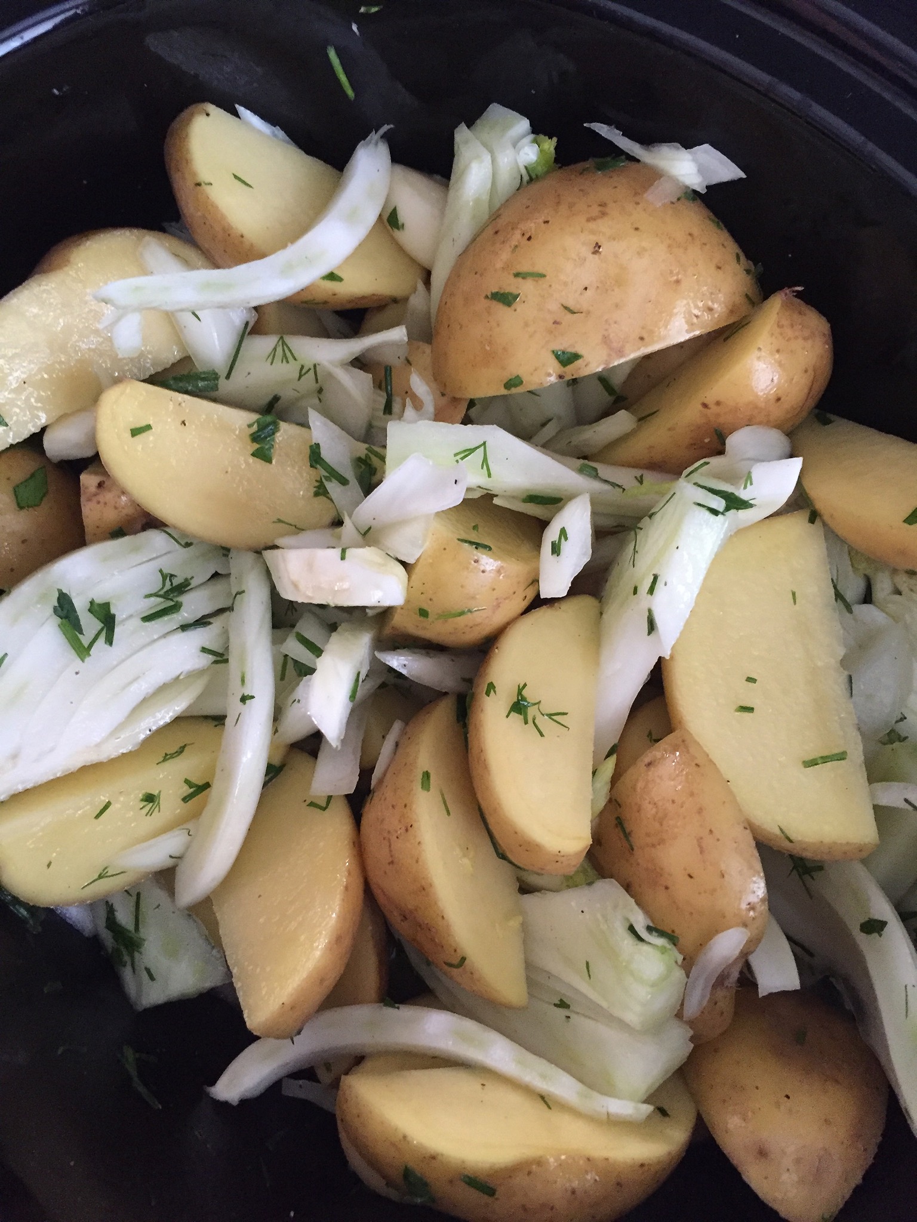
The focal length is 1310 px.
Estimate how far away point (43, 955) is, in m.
0.245
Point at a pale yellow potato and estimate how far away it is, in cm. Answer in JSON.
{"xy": [785, 692], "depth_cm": 22.9}
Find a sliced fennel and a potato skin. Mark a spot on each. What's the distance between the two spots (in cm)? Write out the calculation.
Sliced fennel: pixel (411, 1037), depth ≈ 22.9 cm
Potato skin: pixel (587, 276), depth ≈ 22.0 cm
Difference in the image plane ≈ 13.5 cm
Depth difference = 22.9 - 22.0 = 0.9 cm
Straight-line distance = √(difference in the image plane² + depth difference²) = √(13.5² + 0.9²) = 13.5 cm
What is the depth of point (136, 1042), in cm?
24.5
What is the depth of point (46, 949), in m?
0.246
